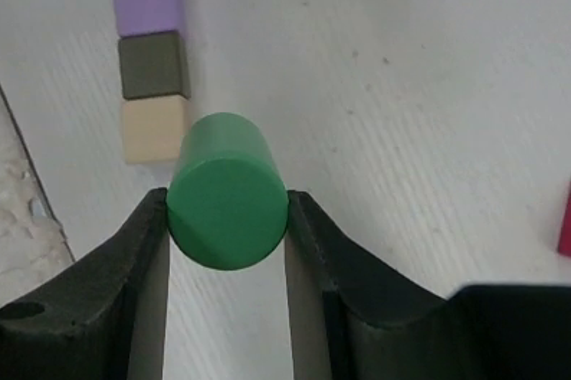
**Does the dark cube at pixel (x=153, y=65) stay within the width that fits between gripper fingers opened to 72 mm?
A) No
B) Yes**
B

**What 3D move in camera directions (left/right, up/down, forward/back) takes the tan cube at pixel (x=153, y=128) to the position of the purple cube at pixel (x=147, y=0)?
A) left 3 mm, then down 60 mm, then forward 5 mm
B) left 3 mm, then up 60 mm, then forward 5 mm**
B

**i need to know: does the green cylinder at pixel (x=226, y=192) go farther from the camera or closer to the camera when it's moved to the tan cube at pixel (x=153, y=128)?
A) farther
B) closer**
A

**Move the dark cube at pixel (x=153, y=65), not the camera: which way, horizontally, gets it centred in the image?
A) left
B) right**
B

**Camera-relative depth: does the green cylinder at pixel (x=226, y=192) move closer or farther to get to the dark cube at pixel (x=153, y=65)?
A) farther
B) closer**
A

